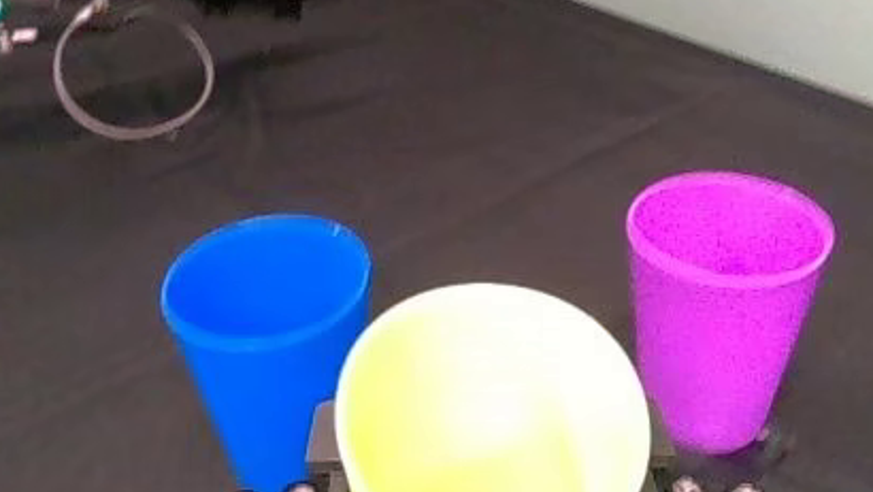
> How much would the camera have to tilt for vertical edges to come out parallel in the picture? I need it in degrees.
36°
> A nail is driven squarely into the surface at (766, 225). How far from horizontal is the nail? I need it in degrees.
6°
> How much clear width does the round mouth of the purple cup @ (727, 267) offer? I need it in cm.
6 cm
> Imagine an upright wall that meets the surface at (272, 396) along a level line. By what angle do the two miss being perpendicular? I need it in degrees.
81°
